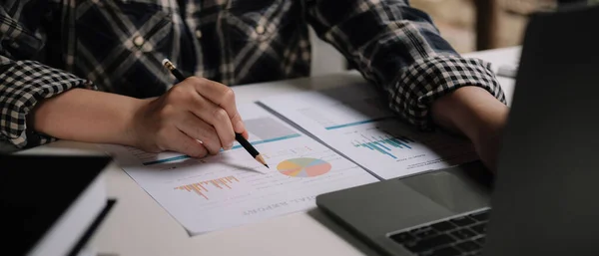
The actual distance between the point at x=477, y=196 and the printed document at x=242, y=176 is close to 21.3cm.
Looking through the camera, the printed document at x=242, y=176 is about 95.1cm away.
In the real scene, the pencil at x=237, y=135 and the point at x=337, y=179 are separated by 12.1cm, point to point.
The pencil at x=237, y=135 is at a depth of 100.9cm.
